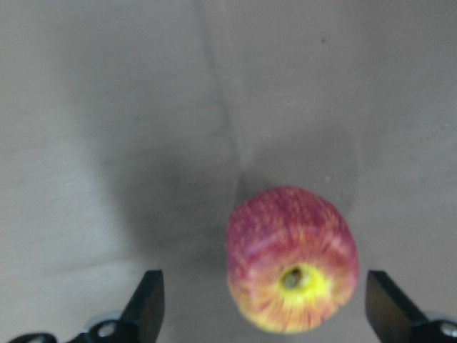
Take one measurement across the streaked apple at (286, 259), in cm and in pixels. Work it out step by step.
Physical size ≈ 5.9 cm
Edges: (227, 261), (358, 257)
Apparent size = √((358 − 227)² + (261 − 257)²) = 131 px
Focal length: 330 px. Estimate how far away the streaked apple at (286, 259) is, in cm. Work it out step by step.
Depth = focal length × physical size / apparent size = 330 × 5.9 / 131 = 14.9 cm
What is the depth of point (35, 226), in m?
0.209
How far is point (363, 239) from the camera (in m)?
0.206
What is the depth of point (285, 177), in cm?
19.7
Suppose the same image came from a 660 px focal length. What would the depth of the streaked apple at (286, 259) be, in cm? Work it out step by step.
Depth = focal length × physical size / apparent size = 660 × 5.9 / 131 = 29.7 cm
